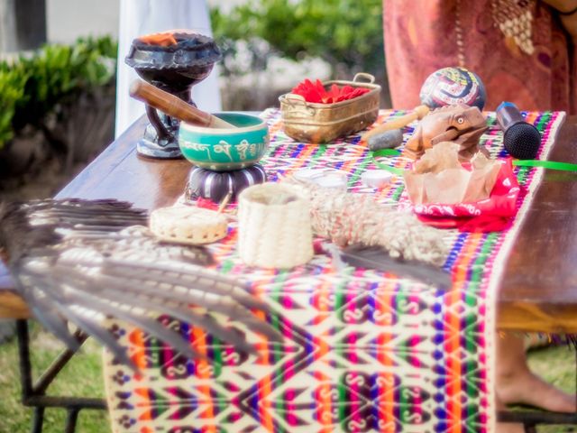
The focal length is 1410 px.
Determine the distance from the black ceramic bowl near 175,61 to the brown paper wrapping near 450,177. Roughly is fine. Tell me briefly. roughly 0.5 metres
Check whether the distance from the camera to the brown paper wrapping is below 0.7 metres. No.
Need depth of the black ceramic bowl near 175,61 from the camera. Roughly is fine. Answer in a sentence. That's 2.0 metres.
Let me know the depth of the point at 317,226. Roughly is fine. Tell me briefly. Roughly 1.7 metres from the viewpoint.
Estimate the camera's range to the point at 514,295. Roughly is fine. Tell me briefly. Looks like 1.6 metres.
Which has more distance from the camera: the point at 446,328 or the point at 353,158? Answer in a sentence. The point at 353,158 is deeper.
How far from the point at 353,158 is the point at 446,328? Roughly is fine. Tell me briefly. Close to 0.5 metres.
